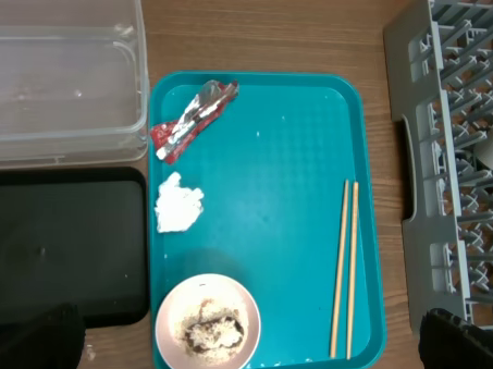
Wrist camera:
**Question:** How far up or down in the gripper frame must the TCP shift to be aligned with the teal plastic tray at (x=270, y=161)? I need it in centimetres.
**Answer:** Move 10.2 centimetres down.

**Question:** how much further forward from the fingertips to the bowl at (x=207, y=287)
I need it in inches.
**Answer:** 10.5 inches ahead.

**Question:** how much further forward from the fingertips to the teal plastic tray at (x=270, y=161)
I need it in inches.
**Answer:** 15.7 inches ahead.

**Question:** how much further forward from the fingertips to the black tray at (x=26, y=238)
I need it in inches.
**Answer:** 11.5 inches ahead.

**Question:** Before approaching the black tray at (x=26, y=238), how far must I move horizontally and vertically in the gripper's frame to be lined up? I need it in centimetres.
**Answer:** Shift 27.9 centimetres to the left and 16.4 centimetres down.

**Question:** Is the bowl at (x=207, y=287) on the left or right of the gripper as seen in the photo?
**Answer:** Confirmed: left.

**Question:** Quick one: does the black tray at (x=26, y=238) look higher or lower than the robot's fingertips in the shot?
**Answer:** The black tray at (x=26, y=238) is higher in the shot.

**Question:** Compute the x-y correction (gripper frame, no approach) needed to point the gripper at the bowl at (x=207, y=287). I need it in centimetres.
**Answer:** Aligning the claw with the bowl at (x=207, y=287) in gripper coordinates takes 5.6 centimetres to the left and 21.7 centimetres down.

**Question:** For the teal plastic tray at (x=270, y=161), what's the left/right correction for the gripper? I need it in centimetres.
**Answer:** Should be 2.3 centimetres to the right.

